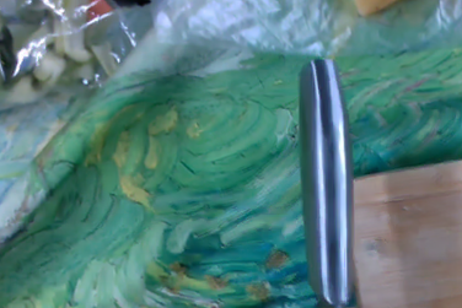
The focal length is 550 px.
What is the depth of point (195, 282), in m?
0.328
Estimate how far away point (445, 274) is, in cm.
31.4
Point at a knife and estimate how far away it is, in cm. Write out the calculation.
Position in the image: (327, 156)
Endpoints: (304, 220), (352, 220)
Apparent size = 352 - 304 = 48 px
True size: about 2.2 cm
Depth = focal length * true size / apparent size = 550 * 2.2 / 48 = 25.2 cm
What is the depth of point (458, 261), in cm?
31.5
